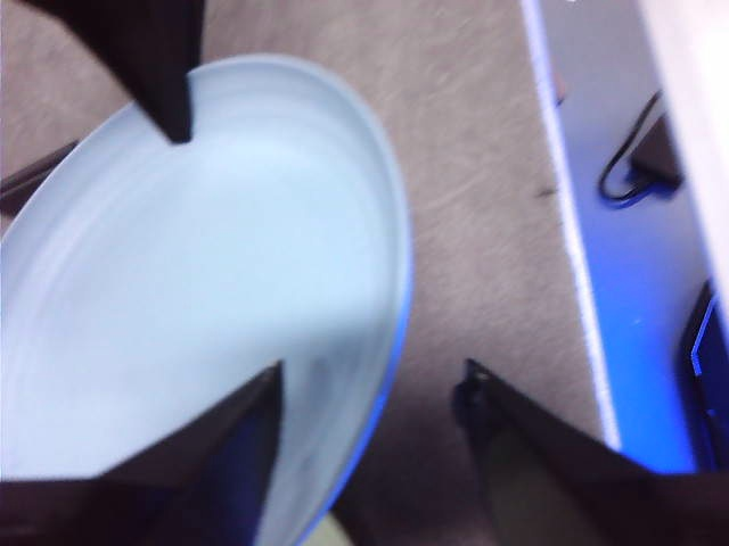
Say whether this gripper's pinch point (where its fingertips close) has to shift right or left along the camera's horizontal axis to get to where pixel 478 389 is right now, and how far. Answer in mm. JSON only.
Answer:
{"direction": "right", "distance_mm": 23}

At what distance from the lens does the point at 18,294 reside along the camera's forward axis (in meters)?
0.219

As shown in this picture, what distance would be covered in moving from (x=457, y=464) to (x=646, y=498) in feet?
0.641

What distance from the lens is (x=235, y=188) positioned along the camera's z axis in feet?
0.650

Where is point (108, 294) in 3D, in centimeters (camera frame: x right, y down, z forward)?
(-10.8, 0.8, 21.2)

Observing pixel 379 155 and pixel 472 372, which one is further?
pixel 379 155

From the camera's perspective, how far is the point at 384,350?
135 millimetres

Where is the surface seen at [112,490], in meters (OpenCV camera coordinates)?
(-0.031, 0.026, 0.061)

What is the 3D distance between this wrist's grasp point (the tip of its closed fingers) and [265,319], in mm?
57

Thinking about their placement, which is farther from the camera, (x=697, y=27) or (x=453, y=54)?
(x=453, y=54)

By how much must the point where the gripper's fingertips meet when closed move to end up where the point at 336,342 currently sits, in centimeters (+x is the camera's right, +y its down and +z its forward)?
(-1.1, -0.6, 2.2)

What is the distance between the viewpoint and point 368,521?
25.7 centimetres

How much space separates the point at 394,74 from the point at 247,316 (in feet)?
0.692

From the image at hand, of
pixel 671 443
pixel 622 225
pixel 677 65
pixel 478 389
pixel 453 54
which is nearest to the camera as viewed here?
pixel 478 389

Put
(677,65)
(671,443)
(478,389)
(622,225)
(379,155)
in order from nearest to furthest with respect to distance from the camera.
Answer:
(478,389) < (379,155) < (677,65) < (671,443) < (622,225)

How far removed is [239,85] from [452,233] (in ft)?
0.441

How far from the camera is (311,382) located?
0.156 meters

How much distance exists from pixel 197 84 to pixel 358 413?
139 mm

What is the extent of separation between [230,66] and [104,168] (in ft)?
0.248

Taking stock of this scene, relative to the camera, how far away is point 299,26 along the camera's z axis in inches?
15.06

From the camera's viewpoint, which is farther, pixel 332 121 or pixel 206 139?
pixel 206 139

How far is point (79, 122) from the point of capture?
512 mm

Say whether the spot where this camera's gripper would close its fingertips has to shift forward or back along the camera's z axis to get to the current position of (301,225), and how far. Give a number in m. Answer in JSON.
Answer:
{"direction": "forward", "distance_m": 0.045}

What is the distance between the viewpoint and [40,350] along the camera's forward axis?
7.73 inches

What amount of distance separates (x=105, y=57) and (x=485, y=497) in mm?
186

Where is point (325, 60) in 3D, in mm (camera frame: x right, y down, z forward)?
(-33, -148, 360)

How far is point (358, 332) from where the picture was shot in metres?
0.151
